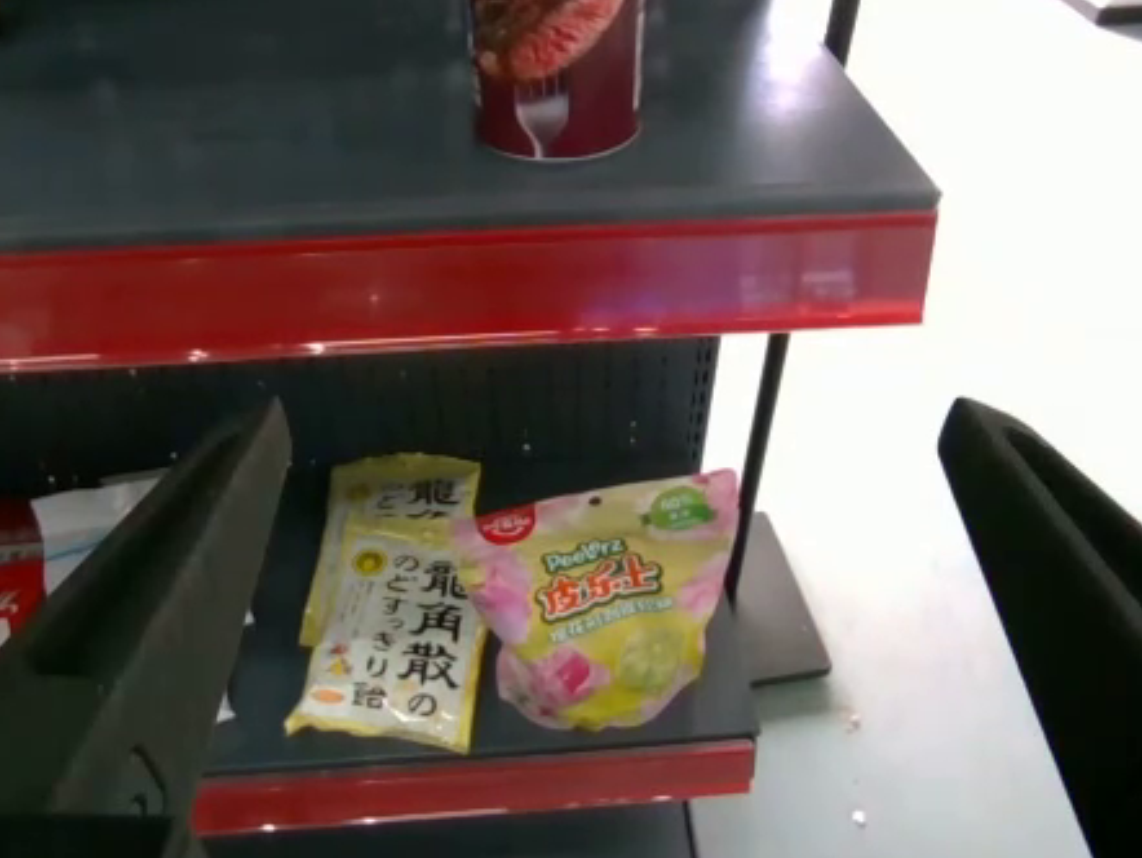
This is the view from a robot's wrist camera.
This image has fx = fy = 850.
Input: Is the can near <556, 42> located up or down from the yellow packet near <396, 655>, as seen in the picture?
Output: up
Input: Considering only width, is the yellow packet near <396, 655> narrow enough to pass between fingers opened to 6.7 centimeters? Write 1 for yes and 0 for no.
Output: 0
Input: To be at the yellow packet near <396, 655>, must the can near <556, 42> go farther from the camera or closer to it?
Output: farther
